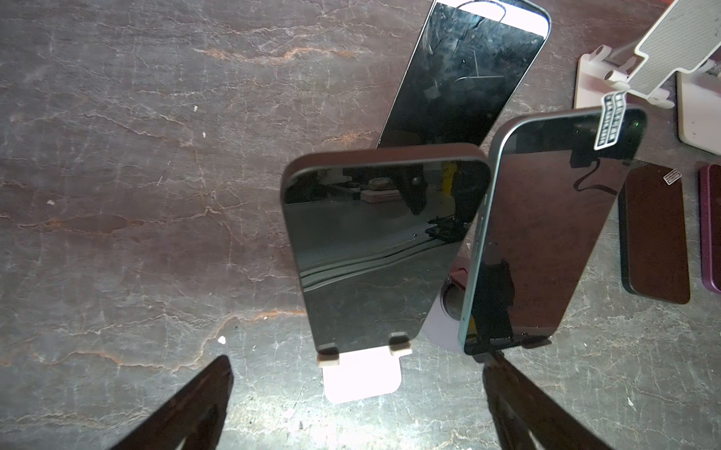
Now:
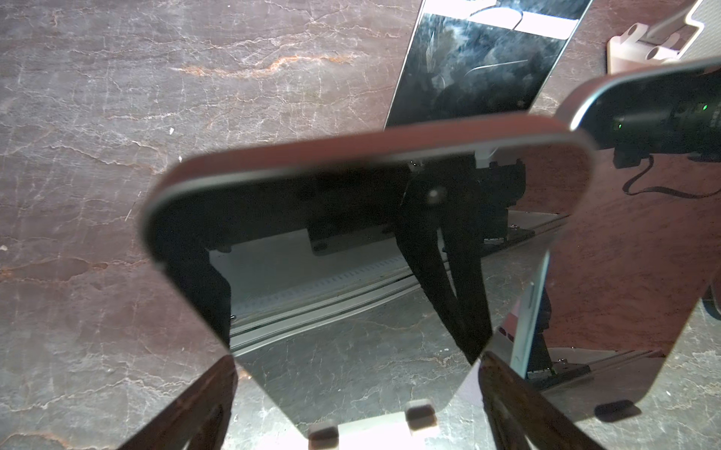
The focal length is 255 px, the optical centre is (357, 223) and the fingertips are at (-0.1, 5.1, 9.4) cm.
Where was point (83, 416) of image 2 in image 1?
[131, 341]
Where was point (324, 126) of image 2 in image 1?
[331, 114]
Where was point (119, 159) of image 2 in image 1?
[149, 131]
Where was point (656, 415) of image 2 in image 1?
[574, 359]
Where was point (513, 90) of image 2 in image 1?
[484, 105]
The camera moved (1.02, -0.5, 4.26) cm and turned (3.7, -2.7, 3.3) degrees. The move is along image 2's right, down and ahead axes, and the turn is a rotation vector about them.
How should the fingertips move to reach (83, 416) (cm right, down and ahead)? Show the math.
In image 1: (131, 341)
Lens distortion: small
Corrected for the turn = (131, 341) rotated by (-3.7, 2.7, -3.3) degrees = (152, 369)
Parallax in x = 152 - 83 = 69 px
Pixels from centre = 152 - 357 = -205 px
Depth = (focal length * move right - pixels from centre * move ahead) / parallax = (255 * 1.02 - (-205) * 4.26) / 69 = (260.1 - (-873.3)) / 69 = 1133.4 / 69 = 16.4 cm
Right of the camera: about -17.8 cm
Down from the camera: about 11.7 cm
Offset = (right, down, depth) - fingertips = (-17.8, 11.7, 16.4) - (-0.1, 5.1, 9.4) = (-17.7, 6.6, 7.0) cm
Is that point where the fingertips would close? no
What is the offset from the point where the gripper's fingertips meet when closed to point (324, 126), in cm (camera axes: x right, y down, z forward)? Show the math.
In image 1: (331, 114)
Lens distortion: small
Corrected for the turn = (331, 114) rotated by (-3.7, 2.7, -3.3) degrees = (338, 135)
Parallax in x = 338 - 324 = 14 px
Pixels from centre = 338 - 357 = -19 px
Depth = (focal length * move right - pixels from centre * move ahead) / parallax = (255 * 1.02 - (-19) * 4.26) / 14 = (260.1 - (-80.94)) / 14 = 341.04 / 14 = 24.4 cm
Right of the camera: about -3.2 cm
Down from the camera: about -8.7 cm
Offset = (right, down, depth) - fingertips = (-3.2, -8.7, 24.4) - (-0.1, 5.1, 9.4) = (-3.1, -13.8, 15.0) cm
Is that point where the fingertips would close? no
